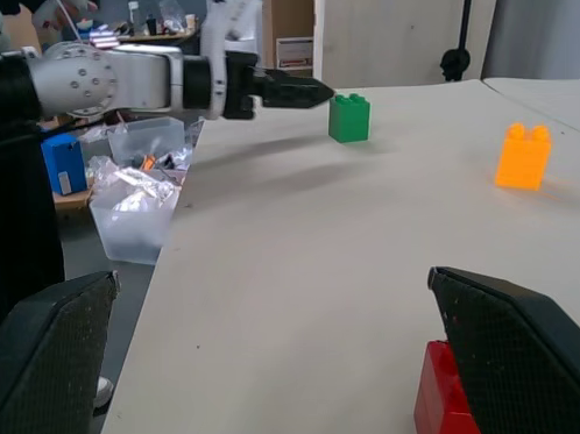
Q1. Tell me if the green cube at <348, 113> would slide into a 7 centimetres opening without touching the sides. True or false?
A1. true

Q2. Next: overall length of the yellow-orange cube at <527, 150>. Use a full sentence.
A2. Measured along its longest side, the yellow-orange cube at <527, 150> is about 4.5 centimetres.

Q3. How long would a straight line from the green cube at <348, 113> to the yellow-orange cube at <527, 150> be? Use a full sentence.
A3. In the real scene, the green cube at <348, 113> and the yellow-orange cube at <527, 150> are separated by 17.0 centimetres, point to point.

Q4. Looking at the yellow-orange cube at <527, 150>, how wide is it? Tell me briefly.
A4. The yellow-orange cube at <527, 150> is roughly 3.2 centimetres across.

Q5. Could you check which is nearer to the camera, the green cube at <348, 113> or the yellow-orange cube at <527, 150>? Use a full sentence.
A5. Of the green cube at <348, 113> and the yellow-orange cube at <527, 150>, the shallower in depth is the yellow-orange cube.

